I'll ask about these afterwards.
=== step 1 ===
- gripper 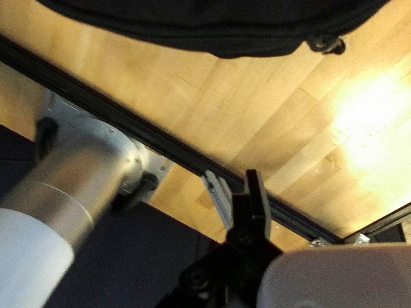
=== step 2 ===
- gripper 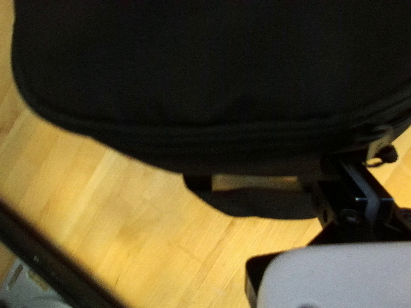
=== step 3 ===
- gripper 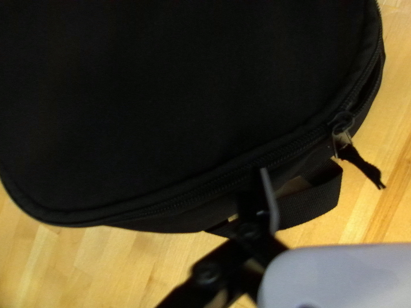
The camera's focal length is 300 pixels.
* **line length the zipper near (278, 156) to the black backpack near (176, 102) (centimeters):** 5.9
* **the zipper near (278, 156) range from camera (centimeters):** 14.0
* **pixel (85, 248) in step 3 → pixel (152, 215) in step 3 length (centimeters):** 20.4
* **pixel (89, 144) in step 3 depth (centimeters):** 16.5
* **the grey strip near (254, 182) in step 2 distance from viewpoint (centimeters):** 25.7
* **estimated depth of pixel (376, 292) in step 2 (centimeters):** 6.6
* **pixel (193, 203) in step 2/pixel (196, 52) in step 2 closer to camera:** pixel (196, 52) in step 2
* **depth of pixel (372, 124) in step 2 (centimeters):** 12.6
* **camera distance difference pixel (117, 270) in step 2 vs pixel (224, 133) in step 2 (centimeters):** 15.0
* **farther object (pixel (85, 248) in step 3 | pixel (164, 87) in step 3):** pixel (85, 248) in step 3
